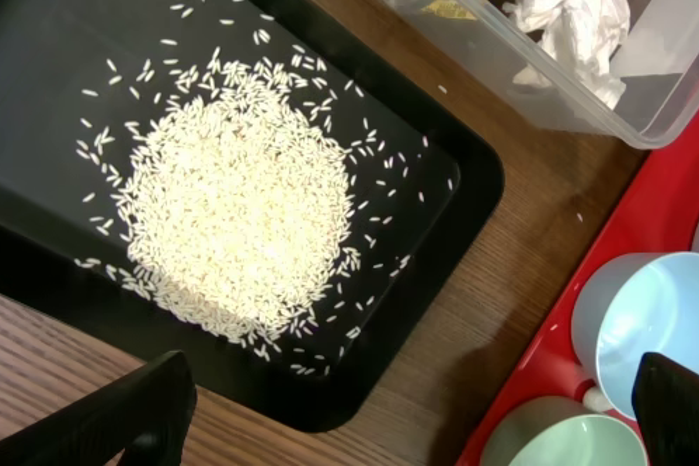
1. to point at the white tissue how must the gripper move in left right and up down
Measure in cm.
8.3 to the right, 6.5 up
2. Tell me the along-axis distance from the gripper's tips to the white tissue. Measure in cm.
18.8
